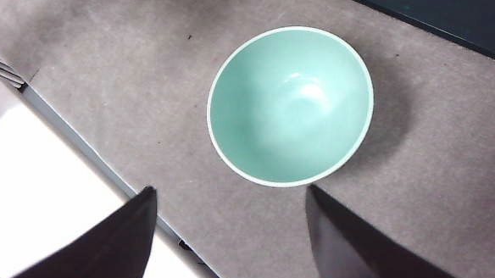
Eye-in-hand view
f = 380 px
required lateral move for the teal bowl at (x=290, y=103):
right
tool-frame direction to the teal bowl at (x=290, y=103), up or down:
down
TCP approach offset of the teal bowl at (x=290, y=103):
20.2 centimetres
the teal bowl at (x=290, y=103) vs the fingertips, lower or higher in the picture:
higher
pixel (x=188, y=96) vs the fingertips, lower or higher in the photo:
higher
